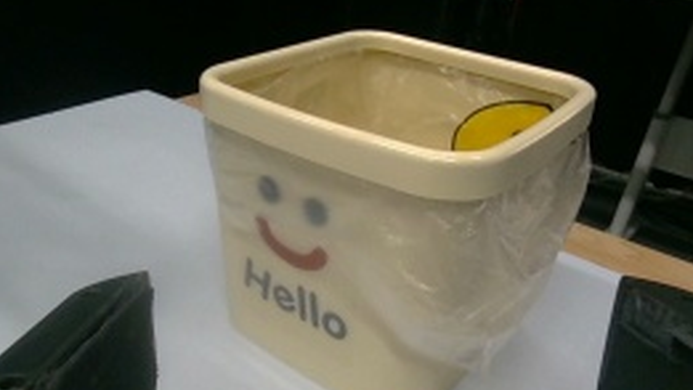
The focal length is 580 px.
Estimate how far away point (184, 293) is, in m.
0.38
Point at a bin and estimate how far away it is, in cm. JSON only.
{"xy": [402, 195], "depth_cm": 22.1}
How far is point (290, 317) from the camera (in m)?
0.30
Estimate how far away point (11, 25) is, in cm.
99.6
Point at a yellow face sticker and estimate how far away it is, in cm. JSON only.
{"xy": [497, 120], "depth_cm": 33.3}
